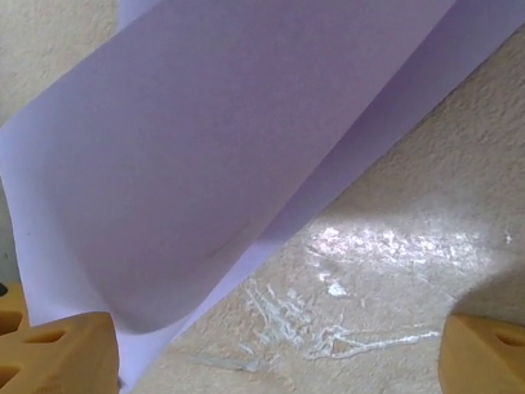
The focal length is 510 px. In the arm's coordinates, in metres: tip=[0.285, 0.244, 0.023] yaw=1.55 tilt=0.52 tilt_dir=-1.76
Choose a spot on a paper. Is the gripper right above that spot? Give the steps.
Paper: at (185, 149)
Where the gripper would land: (314, 295)
Error right in the picture ≈ -0.010 m
Error up in the picture ≈ 0.039 m
Picture right, in the arm's axes = (cos(yaw), sin(yaw)) = (cos(1.55), sin(1.55)) = (0.021, 1.000)
Picture up, in the arm's axes = (-sin(yaw), cos(yaw)) = (-1.000, 0.021)
Move = error right × picture right + error up × picture up = -0.010 × (0.021, 1.000) + 0.039 × (-1.000, 0.021) = (-0.039, -0.009) m
Goal = tip + move = (0.285, 0.244) + (-0.039, -0.009) = (0.246, 0.235) m
Distance to move = √((-0.039)² + (-0.009)²) = 0.040 m
Lined up (within 0.02 m)? 0.040 ≥ 0.02, so no
